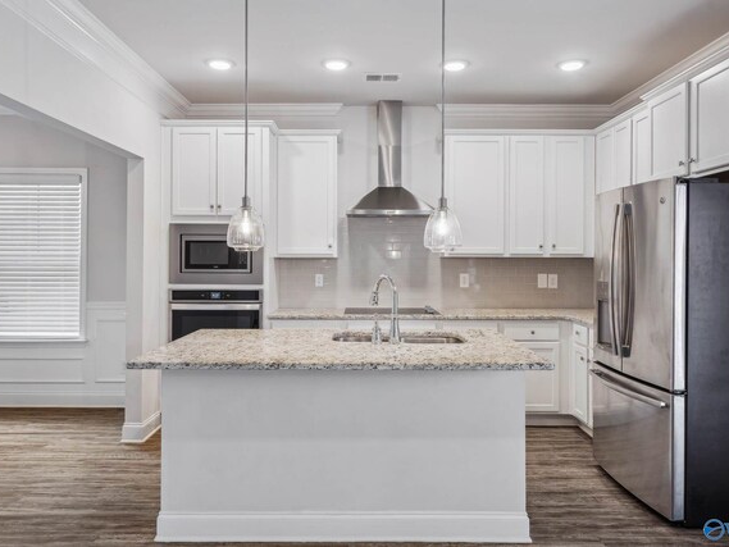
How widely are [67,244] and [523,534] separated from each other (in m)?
4.52

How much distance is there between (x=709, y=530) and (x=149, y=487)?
3.03 meters

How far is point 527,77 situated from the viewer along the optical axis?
14.0ft

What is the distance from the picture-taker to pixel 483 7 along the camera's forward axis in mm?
3097

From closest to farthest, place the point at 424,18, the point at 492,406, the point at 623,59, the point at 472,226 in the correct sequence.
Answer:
the point at 492,406, the point at 424,18, the point at 623,59, the point at 472,226

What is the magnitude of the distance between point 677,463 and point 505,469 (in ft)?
2.93

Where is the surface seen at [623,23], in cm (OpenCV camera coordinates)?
(154, -149, 330)

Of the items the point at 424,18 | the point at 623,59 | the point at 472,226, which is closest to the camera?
the point at 424,18

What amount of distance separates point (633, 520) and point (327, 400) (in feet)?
5.67

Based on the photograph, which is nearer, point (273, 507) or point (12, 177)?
point (273, 507)

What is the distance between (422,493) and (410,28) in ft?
8.73

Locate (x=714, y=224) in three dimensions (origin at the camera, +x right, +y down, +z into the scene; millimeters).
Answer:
(1727, -240, 2732)

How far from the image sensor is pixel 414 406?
2.66 meters

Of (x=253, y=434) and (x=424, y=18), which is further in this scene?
(x=424, y=18)

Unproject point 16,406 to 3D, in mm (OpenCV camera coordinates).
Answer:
(-3181, 1216, 5135)

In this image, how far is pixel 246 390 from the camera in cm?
266

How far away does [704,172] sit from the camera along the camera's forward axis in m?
3.14

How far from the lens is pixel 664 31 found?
11.2ft

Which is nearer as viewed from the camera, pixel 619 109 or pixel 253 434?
pixel 253 434

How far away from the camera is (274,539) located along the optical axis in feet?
8.70

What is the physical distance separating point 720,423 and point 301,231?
3233mm

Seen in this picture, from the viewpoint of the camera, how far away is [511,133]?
4.71 meters

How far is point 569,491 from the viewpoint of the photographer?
325 centimetres
